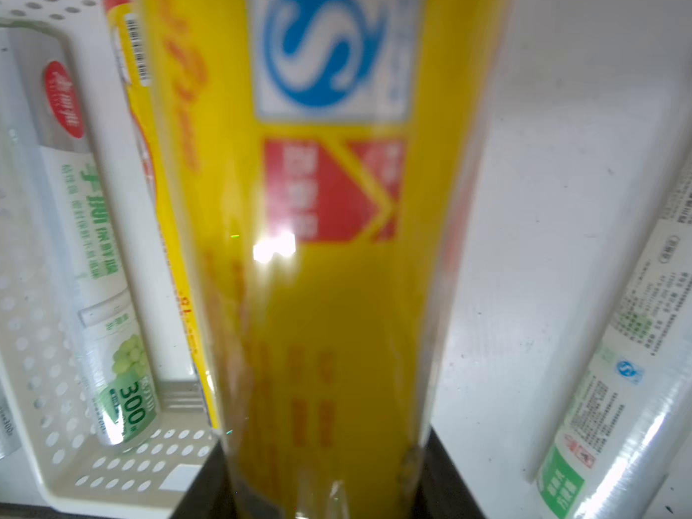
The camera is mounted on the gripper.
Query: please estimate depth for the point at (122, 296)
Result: 26.1 centimeters
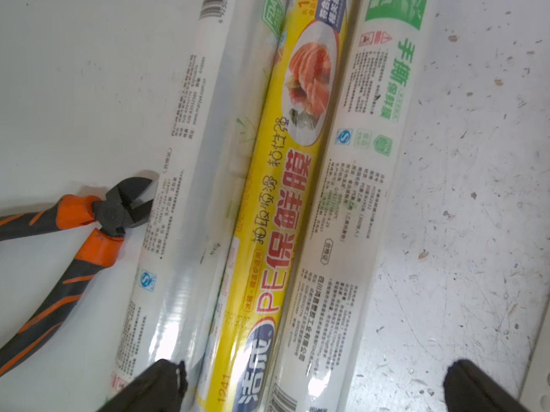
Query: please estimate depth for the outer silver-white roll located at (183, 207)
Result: 15.8 centimeters
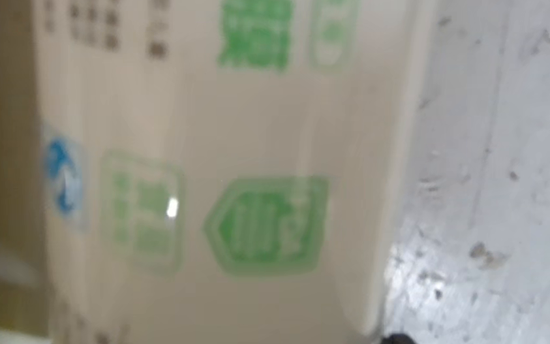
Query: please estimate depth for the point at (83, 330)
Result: 5.7 centimeters
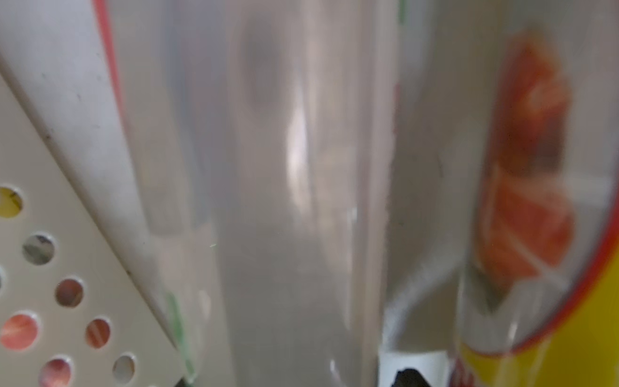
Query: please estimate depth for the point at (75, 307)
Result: 9.4 centimeters
